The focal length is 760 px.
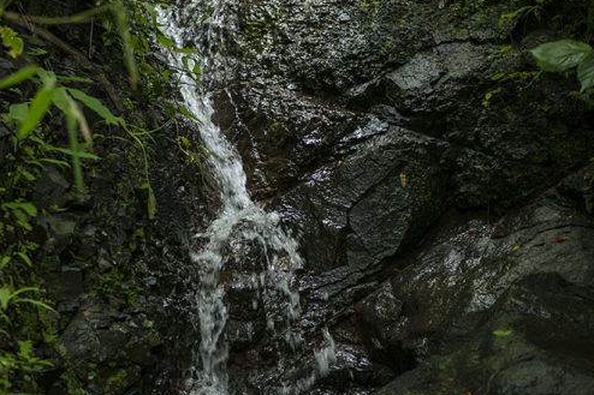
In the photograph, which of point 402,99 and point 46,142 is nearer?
point 46,142

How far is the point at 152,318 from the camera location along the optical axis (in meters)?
4.11

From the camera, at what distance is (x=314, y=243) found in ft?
16.2

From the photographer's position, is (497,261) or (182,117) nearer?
(497,261)

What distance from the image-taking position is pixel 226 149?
5464 millimetres

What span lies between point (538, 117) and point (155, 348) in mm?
2646

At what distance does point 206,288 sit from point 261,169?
1.11 meters

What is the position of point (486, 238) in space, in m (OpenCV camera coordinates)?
(1.09, 0.23, 4.61)

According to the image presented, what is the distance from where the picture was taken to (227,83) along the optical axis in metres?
5.76

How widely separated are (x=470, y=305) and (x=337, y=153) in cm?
151

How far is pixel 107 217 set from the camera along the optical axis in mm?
4019

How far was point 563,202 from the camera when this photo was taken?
454 centimetres

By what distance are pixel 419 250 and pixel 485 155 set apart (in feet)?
2.34

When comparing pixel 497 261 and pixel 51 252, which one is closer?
pixel 51 252

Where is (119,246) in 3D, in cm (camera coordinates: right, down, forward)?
(-98, 27, 408)

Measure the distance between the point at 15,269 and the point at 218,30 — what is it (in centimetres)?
326

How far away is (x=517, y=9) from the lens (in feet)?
16.3

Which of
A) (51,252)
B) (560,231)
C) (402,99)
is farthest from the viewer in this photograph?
(402,99)

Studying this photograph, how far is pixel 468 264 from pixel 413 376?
102 cm

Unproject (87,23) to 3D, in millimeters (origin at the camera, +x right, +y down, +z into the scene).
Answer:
(-1202, -1000, 4178)

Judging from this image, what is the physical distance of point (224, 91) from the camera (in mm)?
5736

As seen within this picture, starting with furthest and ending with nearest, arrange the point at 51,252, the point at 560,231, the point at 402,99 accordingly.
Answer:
the point at 402,99 > the point at 560,231 > the point at 51,252

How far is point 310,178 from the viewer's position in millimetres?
5192
